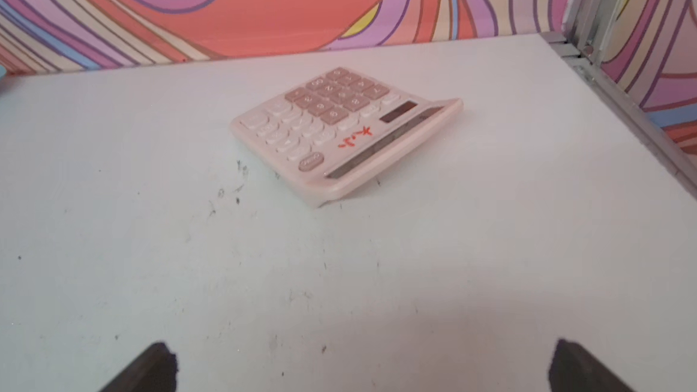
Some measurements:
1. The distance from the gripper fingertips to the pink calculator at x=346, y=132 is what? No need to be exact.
0.19 m.
